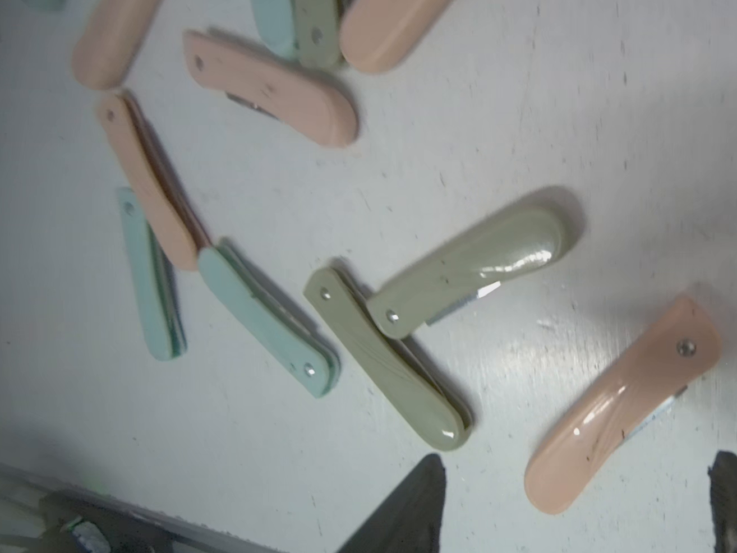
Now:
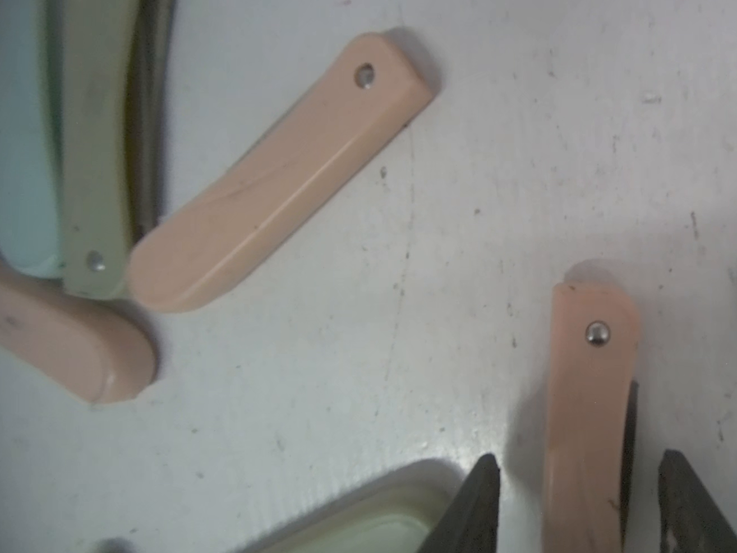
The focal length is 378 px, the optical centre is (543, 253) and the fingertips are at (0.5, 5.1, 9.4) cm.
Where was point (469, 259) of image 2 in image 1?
[589, 6]
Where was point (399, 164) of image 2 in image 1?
out of view
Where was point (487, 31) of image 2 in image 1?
out of view
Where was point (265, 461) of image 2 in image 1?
[433, 196]
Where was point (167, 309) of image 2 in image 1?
[366, 69]
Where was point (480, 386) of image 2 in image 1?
[594, 120]
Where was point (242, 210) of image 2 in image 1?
out of view
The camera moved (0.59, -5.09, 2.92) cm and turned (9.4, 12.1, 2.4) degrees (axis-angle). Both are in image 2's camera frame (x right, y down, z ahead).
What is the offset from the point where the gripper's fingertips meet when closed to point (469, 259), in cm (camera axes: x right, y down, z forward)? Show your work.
In image 1: (589, 6)
Lens distortion: small, but non-square pixels can throw off triangulation
Depth by eye ≈ 10.1 cm
Right of the camera = (x − centre x) × depth ÷ focal length = (469 − 543) × 10.1 ÷ 378 = -2.0 cm
Down from the camera = (y − centre y) × depth ÷ focal length = (259 − 253) × 10.1 ÷ 378 = 0.2 cm
Offset = (right, down, depth) − fingertips = (-2.0, 0.2, 10.1) − (0.5, 5.1, 9.4) = (-2.5, -4.9, 0.7) cm
Between the fingers? no
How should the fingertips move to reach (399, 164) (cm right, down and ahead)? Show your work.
In image 1: out of view, so can't triangulate
Depth by eye ≈ 10.4 cm
Right of the camera ≈ -4.0 cm
Down from the camera ≈ -2.3 cm
Offset = (right, down, depth) − fingertips = (-4.0, -2.3, 10.4) − (0.5, 5.1, 9.4) = (-4.5, -7.4, 1.0) cm
Between the fingers? no
